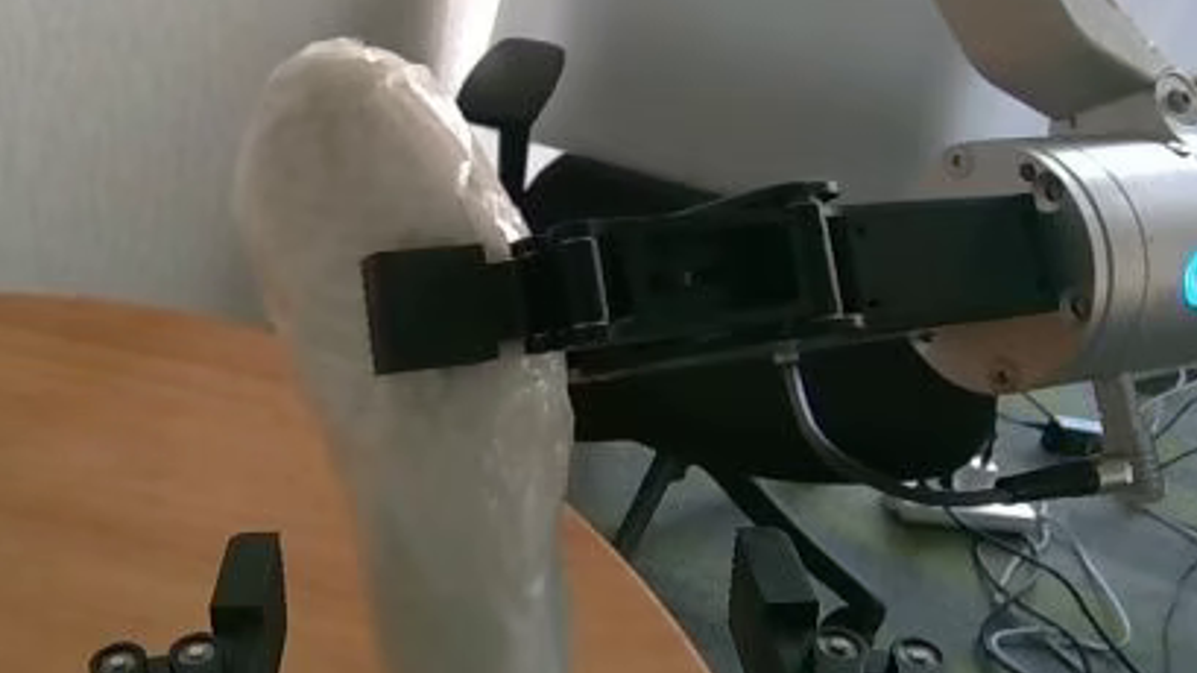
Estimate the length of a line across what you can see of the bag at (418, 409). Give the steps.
True size ≈ 4.2 cm
Edges: (326, 439), (563, 363)
Size in the image = √((563 − 326)² + (439 − 363)²) = 249 px
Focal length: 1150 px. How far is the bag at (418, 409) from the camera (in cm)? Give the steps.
Distance = focal length × true size / size in the image = 1150 × 4.2 / 249 = 19.4 cm
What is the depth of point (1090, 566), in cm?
153.7
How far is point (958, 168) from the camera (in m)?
0.26
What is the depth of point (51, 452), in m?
0.48
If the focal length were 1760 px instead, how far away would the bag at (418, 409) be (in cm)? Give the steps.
Distance = focal length × true size / size in the image = 1760 × 4.2 / 249 = 29.7 cm
